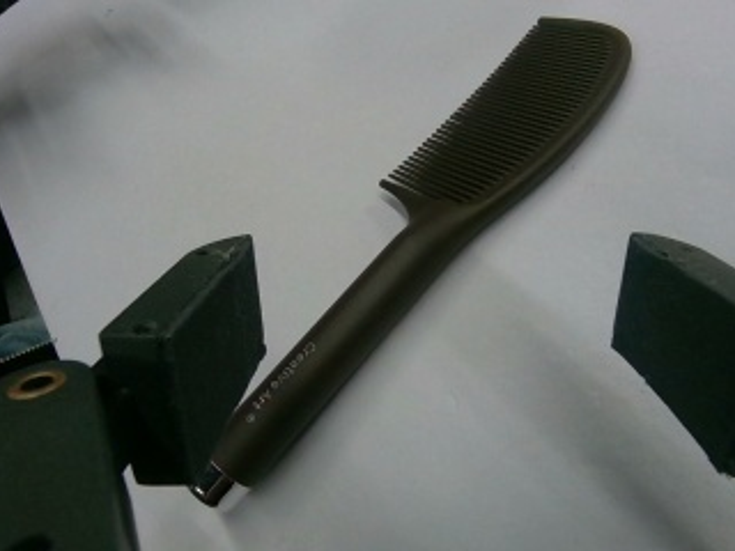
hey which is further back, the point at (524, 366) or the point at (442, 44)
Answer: The point at (442, 44)
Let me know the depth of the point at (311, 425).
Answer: About 0.159 metres
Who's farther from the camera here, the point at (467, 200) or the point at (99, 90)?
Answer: The point at (99, 90)
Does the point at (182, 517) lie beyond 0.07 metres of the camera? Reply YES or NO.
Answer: YES
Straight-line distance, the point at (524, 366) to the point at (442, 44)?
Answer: About 0.157 metres
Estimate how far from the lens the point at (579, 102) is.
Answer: About 0.174 metres
